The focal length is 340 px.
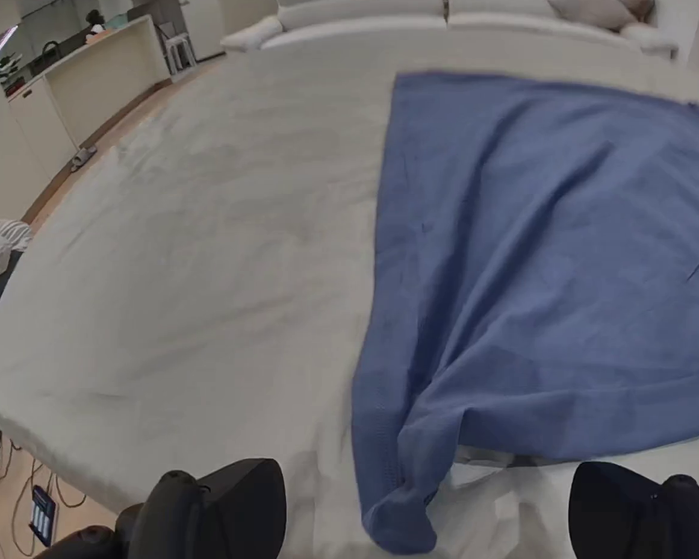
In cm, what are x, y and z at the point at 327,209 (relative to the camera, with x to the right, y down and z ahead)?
(-1.8, -5.6, 27.3)

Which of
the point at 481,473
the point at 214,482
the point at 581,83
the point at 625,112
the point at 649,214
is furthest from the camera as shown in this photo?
the point at 581,83

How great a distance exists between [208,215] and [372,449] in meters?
0.26

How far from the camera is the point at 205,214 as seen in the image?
31.5 cm

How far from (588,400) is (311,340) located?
155 millimetres

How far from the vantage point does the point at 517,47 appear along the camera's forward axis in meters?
0.56

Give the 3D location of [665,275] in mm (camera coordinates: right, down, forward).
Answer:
(212, -8, 163)

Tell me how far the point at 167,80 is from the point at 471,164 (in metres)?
4.60

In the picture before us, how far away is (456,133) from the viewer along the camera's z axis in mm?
307

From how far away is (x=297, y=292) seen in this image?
22.5 centimetres

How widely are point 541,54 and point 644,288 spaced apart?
60.6cm

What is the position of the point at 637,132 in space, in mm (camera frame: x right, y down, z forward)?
(316, -184, 273)

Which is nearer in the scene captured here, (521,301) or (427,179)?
(521,301)

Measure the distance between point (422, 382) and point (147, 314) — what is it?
221 mm

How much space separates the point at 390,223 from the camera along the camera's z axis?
0.801 ft

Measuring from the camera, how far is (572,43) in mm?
615

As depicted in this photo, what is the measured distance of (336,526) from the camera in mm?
129

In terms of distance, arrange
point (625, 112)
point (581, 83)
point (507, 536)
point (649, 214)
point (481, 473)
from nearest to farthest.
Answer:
point (507, 536)
point (481, 473)
point (649, 214)
point (625, 112)
point (581, 83)

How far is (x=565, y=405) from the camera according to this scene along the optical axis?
12.8 centimetres

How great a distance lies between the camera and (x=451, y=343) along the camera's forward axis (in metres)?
0.17

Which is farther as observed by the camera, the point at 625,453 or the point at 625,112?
the point at 625,112

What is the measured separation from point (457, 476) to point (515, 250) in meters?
0.14
